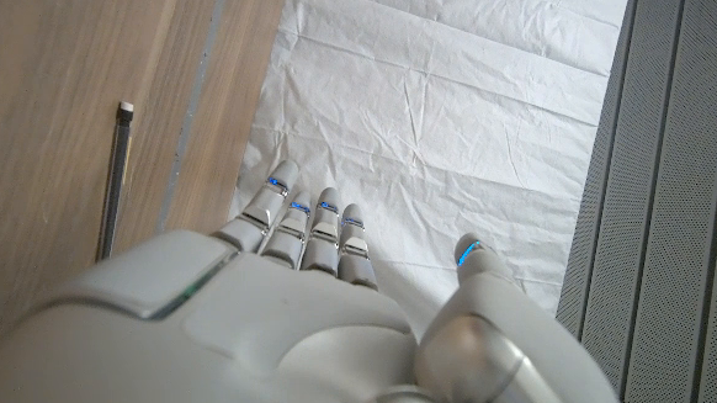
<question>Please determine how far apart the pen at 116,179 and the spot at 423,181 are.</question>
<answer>0.518 m</answer>
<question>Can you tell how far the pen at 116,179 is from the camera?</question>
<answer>0.201 m</answer>
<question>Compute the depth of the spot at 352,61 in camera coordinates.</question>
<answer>0.597 m</answer>
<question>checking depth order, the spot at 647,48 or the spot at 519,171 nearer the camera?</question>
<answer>the spot at 519,171</answer>
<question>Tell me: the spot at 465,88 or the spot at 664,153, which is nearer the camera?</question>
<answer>the spot at 465,88</answer>
